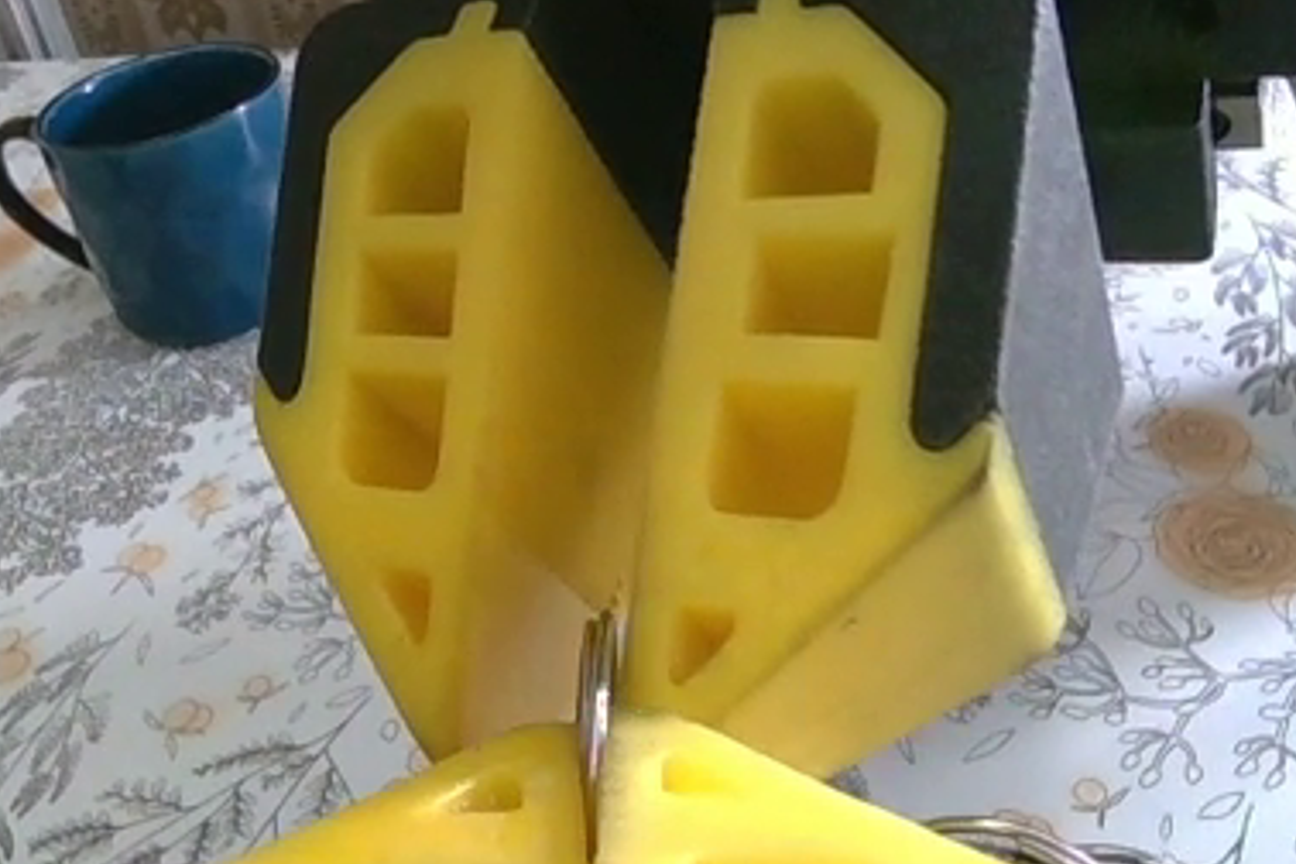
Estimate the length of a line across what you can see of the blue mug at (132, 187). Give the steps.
Physical size ≈ 10.5 cm
Edges: (132, 60), (132, 330)
Apparent size = 330 - 60 = 270 px
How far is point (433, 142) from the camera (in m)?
0.122
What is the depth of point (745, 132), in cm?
10.4
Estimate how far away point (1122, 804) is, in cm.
28.1
